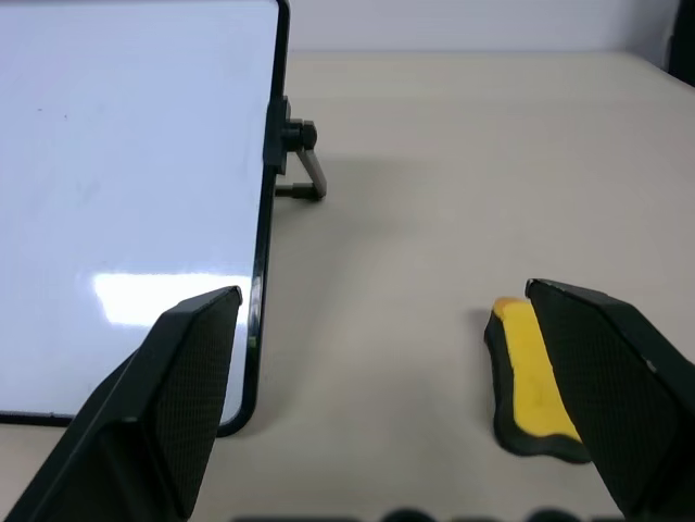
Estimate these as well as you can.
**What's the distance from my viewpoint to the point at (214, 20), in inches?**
roughly 8.4 in

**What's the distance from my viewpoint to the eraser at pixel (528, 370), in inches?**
roughly 7.6 in

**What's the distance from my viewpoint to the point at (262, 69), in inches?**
roughly 8.2 in

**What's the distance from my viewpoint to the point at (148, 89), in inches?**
roughly 8.1 in

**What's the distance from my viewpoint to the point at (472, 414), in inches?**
roughly 7.5 in

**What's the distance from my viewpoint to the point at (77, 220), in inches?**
roughly 7.5 in

